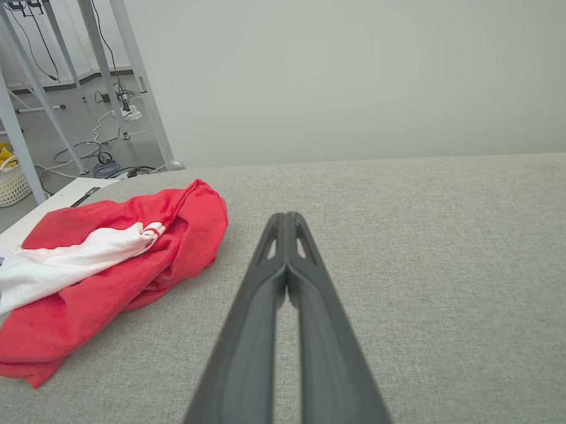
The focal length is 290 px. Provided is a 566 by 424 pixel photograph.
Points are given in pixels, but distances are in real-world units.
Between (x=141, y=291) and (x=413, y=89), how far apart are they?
1.972 ft

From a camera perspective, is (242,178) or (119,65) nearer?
(242,178)

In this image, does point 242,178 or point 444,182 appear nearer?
point 444,182

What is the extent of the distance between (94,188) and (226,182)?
1.938 feet

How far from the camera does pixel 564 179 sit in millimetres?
372

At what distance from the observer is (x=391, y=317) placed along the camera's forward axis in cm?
23.6

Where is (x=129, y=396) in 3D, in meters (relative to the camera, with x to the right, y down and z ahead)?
(-0.113, 0.136, 0.207)

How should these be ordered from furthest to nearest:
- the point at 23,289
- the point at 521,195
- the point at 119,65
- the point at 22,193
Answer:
1. the point at 119,65
2. the point at 22,193
3. the point at 521,195
4. the point at 23,289

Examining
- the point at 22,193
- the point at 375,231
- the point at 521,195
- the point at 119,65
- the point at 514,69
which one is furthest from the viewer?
the point at 119,65

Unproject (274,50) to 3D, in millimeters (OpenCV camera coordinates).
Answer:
(-17, -317, 551)

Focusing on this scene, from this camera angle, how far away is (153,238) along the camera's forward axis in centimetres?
25.2

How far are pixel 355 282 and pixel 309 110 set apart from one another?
46.1 centimetres

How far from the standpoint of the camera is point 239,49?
1.812 feet

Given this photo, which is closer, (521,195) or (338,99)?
(521,195)

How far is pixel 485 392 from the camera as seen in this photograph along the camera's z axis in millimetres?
194

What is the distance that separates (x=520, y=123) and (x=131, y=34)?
32.80 inches

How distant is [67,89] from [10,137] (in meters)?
2.347

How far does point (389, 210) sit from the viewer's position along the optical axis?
33.6 cm

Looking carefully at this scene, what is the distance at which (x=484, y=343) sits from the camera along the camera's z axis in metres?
0.216

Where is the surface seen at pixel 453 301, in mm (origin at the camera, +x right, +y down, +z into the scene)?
(141, 75, 243)

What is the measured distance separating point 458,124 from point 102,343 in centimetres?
72.1

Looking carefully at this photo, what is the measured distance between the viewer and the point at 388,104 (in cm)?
60.3

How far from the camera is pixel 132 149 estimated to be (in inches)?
55.84
